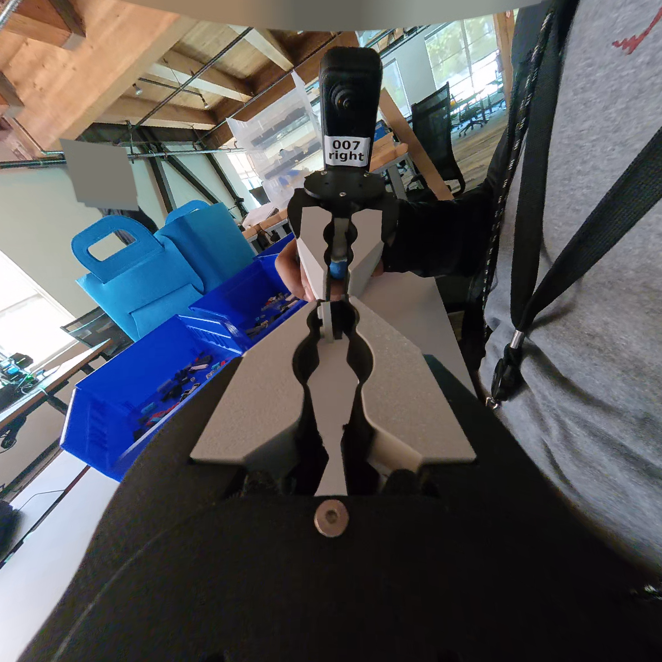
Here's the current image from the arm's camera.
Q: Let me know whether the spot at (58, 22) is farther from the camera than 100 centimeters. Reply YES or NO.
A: YES
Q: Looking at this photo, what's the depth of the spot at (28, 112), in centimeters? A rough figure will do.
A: The spot at (28, 112) sits about 328 centimeters away.
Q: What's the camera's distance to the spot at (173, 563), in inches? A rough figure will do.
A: It's 2 inches away.
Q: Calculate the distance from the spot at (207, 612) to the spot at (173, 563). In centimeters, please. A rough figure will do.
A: Around 1 centimeter.
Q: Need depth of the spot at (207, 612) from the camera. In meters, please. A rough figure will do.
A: Approximately 0.04 meters.
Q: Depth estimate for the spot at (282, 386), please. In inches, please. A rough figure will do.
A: 3 inches, roughly.
